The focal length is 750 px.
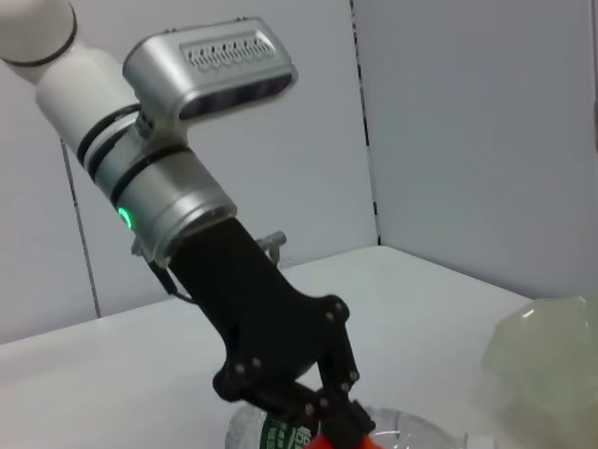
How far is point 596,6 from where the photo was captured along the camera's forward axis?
2.127 feet

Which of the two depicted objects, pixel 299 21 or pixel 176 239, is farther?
pixel 299 21

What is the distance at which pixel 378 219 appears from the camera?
107.9cm

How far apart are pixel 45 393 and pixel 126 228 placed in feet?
0.853

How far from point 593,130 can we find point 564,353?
20.6cm

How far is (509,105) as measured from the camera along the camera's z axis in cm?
77.6

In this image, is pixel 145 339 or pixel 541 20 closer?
pixel 541 20

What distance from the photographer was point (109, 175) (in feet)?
1.419

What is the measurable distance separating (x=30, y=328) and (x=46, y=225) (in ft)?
0.423

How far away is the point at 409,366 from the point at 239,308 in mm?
339

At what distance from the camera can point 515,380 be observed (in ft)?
1.917

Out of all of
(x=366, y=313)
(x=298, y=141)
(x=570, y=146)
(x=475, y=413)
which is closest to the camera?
(x=475, y=413)

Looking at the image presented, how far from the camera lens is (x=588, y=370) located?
62.5 centimetres

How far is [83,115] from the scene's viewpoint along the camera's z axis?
449 millimetres

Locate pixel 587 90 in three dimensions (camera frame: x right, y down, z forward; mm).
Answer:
(261, -121, 679)

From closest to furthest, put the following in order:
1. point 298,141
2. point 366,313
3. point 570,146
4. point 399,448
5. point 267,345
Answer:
point 267,345 → point 399,448 → point 570,146 → point 366,313 → point 298,141

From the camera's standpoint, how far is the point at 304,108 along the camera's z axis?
1.008 metres

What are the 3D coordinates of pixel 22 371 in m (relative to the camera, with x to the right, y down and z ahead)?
(-0.295, 0.157, 0.811)

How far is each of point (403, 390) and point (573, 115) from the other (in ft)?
0.986

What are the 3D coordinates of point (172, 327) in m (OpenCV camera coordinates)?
(-0.148, 0.120, 0.882)

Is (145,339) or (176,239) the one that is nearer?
(176,239)

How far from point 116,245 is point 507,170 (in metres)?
0.485

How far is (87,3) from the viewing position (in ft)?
2.882
